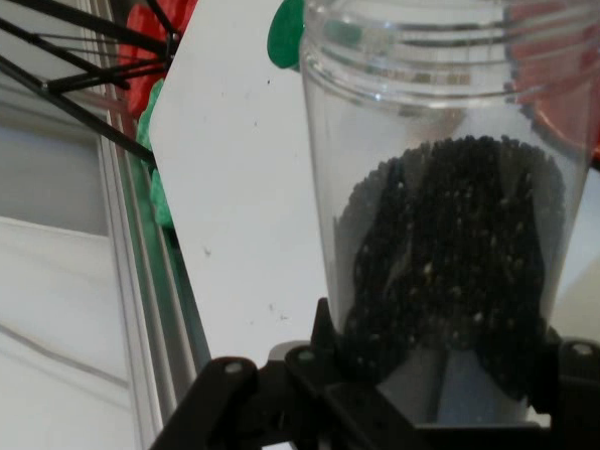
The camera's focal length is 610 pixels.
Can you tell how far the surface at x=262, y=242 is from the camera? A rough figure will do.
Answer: 0.48 meters.
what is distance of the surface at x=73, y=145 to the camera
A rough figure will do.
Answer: 1.06 meters.
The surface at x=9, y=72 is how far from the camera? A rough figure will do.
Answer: 0.72 meters.
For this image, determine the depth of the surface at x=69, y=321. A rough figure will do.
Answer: 0.76 meters.
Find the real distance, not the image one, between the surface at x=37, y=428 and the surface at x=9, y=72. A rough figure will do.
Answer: 0.40 meters.
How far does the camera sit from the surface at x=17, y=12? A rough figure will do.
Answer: 1.16 meters.
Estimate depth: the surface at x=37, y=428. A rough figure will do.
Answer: 0.63 meters.
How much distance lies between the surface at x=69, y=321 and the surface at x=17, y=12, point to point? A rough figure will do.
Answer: 0.70 meters.
